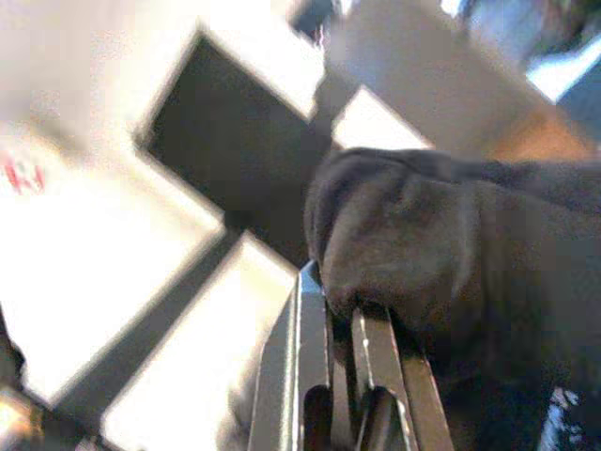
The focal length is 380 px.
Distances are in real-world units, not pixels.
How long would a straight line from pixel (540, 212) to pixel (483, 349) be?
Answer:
About 3.8 centimetres
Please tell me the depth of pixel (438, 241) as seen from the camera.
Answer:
About 8.5 centimetres
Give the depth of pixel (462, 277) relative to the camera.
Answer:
About 8.0 centimetres
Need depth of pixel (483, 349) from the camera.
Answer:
About 8.1 centimetres
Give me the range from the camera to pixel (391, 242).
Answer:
About 8.4 centimetres
